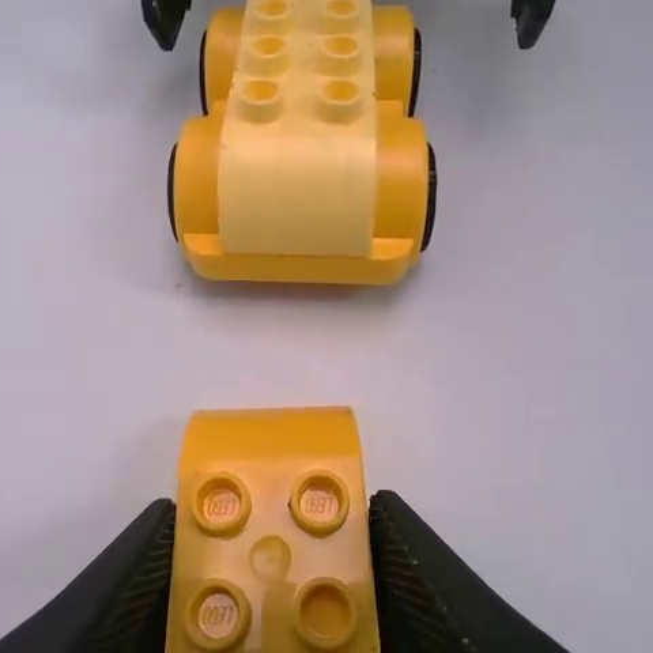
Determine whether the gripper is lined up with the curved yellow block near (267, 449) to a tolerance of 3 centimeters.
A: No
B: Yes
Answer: B: Yes
